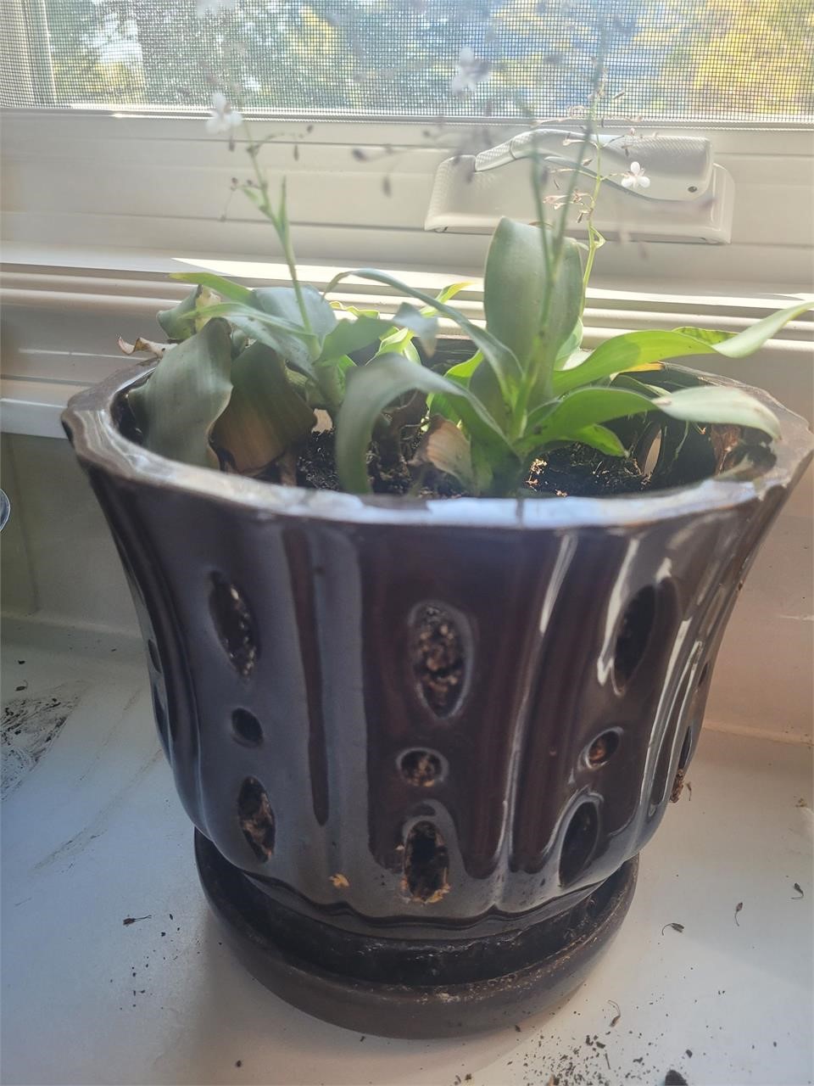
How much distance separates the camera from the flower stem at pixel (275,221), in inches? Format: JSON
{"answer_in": 11.4}
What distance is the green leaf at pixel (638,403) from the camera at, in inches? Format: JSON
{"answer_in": 11.3}
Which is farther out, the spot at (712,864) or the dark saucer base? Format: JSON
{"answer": "spot at (712,864)"}
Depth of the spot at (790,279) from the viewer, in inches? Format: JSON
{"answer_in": 18.2}
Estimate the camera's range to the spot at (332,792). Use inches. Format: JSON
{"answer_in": 11.4}
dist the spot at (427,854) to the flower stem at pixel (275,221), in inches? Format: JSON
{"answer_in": 6.7}
